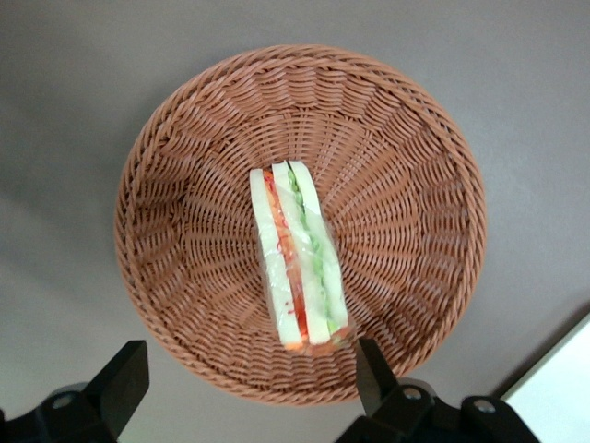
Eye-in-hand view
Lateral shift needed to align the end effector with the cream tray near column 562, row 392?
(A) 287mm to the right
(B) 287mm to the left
(A) 287mm to the right
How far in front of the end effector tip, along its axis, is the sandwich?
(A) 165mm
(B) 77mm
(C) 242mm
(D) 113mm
(B) 77mm
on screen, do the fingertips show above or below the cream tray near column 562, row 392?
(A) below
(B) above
(B) above
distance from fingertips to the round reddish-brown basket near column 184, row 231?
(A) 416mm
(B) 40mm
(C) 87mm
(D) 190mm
(D) 190mm
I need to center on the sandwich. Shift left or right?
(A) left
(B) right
(B) right
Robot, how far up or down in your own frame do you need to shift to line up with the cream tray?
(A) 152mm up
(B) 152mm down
(B) 152mm down
